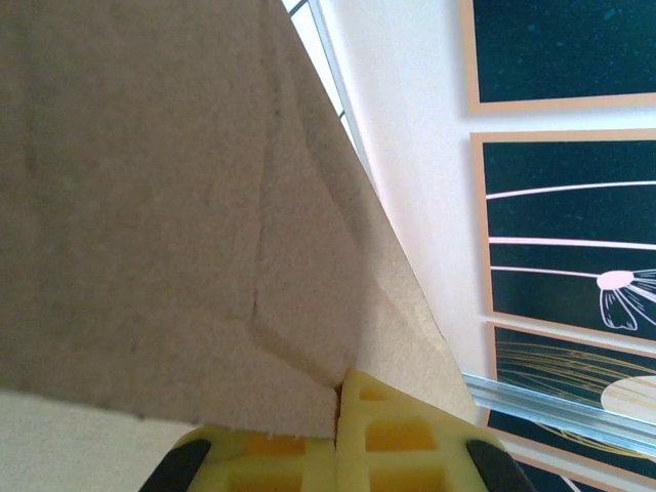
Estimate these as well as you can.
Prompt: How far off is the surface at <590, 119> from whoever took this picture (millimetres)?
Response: Maybe 333 mm.

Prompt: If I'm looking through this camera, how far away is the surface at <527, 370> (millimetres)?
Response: Roughly 699 mm from the viewpoint.

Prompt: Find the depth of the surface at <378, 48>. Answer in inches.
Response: Somewhere near 14.0 in.

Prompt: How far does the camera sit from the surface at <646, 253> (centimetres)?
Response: Somewhere near 41.2 cm.

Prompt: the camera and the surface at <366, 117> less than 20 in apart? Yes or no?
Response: Yes

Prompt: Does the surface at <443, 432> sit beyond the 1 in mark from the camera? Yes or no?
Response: Yes

